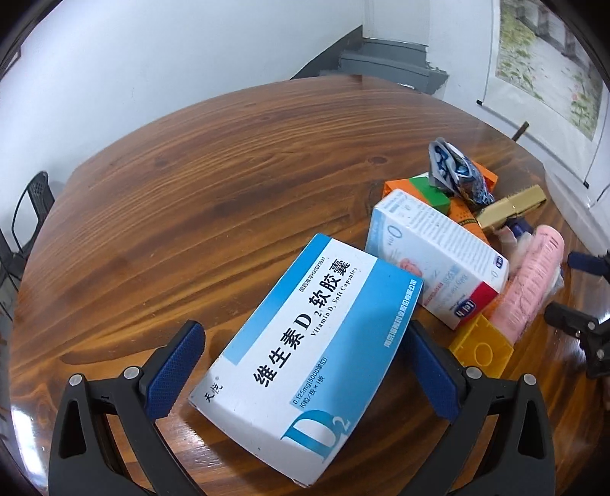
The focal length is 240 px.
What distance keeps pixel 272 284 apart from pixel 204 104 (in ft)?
1.385

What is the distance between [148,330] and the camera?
94mm

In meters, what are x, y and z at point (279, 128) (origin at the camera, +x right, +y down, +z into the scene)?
(-0.024, -0.138, 0.228)

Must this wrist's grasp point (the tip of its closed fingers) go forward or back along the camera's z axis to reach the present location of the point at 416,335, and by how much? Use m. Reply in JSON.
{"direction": "back", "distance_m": 0.056}

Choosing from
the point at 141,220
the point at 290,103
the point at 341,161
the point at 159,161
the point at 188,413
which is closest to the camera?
the point at 188,413

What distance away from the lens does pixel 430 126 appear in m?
0.241

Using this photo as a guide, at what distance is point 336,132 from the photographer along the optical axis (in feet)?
0.700

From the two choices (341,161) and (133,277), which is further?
(341,161)

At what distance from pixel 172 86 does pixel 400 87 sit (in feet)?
4.908

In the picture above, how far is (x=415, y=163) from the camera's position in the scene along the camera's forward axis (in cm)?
17.5

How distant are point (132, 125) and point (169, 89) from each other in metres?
0.357

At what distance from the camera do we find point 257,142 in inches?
8.14

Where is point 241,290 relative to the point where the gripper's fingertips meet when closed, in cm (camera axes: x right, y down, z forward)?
(-2.8, -1.8, -2.3)

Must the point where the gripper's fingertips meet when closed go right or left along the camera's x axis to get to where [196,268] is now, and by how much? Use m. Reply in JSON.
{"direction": "left", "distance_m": 0.056}

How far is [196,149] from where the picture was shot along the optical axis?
0.212 m

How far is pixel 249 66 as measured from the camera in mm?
1242

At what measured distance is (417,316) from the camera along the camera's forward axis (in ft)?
0.312

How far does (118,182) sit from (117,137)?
5.313 ft

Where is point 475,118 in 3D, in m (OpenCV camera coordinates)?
(0.358, -0.281, 0.317)

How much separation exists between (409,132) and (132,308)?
11.83 inches

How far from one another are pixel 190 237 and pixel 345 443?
5.23 inches

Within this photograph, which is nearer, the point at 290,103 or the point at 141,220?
the point at 141,220

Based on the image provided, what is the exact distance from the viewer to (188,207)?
150 millimetres

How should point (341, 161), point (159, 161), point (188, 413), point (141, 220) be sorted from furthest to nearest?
point (159, 161)
point (341, 161)
point (141, 220)
point (188, 413)

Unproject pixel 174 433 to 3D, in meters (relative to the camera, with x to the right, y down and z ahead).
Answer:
(-0.051, 0.072, 0.063)

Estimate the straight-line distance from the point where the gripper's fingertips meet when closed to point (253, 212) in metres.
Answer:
0.068

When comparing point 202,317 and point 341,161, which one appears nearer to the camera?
point 202,317
